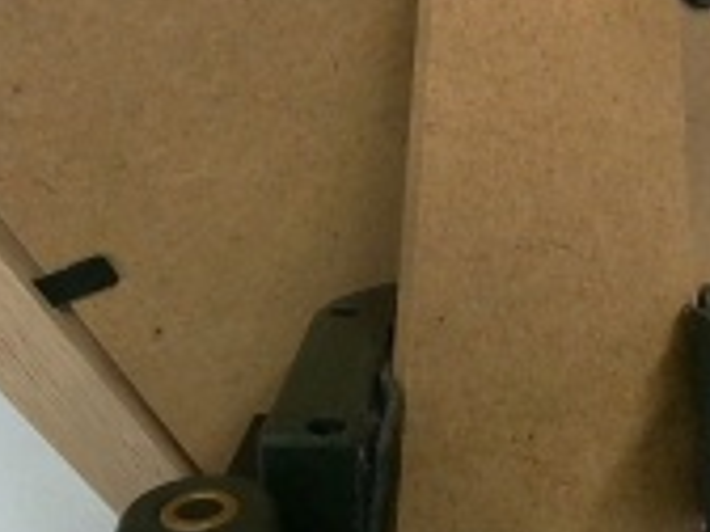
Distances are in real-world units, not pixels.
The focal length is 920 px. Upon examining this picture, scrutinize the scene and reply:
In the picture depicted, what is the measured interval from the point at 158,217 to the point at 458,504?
1.98 inches

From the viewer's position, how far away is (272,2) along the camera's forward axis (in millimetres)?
103

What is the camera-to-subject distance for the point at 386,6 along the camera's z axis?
0.10 meters

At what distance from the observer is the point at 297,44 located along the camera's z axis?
0.346 feet

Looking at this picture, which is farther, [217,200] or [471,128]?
[217,200]

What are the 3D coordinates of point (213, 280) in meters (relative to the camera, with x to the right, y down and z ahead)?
(-0.017, 0.002, 0.113)

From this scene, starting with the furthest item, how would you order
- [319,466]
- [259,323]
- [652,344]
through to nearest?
[259,323] → [652,344] → [319,466]

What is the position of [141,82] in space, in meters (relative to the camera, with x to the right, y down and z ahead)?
(-0.022, -0.019, 0.102)

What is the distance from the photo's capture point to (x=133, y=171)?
0.344ft

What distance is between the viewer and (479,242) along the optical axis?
85 millimetres

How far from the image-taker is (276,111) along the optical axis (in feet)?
0.35

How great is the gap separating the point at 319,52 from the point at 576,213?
0.118 ft

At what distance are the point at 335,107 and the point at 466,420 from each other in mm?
45

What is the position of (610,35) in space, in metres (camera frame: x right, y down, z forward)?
(0.027, -0.024, 0.095)

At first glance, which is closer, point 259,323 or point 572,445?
point 572,445

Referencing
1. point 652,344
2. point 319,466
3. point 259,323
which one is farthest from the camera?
point 259,323

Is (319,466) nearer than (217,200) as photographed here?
Yes

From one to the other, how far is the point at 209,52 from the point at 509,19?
0.03 meters

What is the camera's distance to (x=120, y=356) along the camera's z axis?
11.2cm

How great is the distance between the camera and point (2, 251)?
101mm

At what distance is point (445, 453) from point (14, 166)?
55 millimetres

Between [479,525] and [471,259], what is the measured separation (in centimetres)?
2.4

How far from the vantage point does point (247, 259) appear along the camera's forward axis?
11.4 cm
